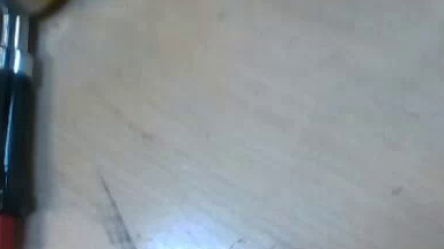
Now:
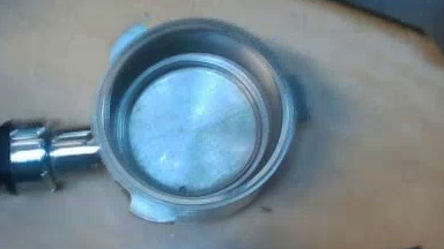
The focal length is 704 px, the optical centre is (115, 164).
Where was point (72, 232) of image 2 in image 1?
out of view
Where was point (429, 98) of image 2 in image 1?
out of view
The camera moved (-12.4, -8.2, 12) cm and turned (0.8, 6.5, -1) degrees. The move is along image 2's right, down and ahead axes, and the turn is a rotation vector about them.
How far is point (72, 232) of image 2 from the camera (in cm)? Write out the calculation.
In image 1: out of view, so can't triangulate
Estimated depth ~ 24.8 cm
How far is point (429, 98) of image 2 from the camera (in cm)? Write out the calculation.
In image 1: out of view, so can't triangulate
Estimated depth ~ 23.7 cm
